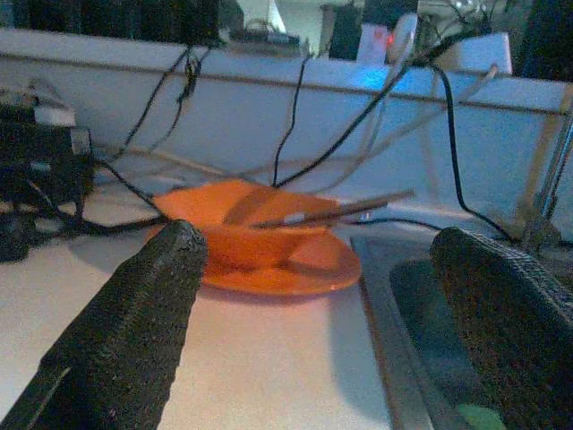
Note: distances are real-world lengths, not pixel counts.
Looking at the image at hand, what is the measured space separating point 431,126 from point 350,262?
24.4 cm

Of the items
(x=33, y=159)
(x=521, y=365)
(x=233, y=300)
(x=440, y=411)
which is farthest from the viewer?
(x=33, y=159)

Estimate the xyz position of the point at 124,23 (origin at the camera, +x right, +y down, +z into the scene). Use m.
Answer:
(-0.266, -0.305, 0.579)

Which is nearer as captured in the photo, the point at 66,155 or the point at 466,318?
the point at 466,318

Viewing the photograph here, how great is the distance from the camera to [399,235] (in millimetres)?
532

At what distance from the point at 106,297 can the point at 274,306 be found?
0.829 feet

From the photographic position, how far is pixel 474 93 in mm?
484

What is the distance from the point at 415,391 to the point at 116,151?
1.761 feet

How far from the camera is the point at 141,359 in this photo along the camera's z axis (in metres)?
0.065

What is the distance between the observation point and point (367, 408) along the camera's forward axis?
0.692 feet

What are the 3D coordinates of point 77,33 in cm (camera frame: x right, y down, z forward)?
(-34.0, -28.7, 57.4)

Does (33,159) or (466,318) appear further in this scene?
(33,159)

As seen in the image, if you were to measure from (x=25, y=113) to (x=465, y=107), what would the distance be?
60.7 centimetres

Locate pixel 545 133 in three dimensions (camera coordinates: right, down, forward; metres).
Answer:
(0.351, -0.110, 0.496)

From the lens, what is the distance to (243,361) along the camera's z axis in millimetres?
238

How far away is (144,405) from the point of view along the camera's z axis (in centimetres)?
6.6

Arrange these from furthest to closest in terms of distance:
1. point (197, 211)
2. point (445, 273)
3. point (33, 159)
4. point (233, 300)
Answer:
point (33, 159), point (197, 211), point (233, 300), point (445, 273)

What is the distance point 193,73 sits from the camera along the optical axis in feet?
1.600

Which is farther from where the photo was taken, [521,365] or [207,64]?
[207,64]

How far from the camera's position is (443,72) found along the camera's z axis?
47.1 centimetres

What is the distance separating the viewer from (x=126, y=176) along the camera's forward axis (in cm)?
57.8

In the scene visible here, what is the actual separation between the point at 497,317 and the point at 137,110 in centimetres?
58.6

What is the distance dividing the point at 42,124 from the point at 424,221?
1.858ft
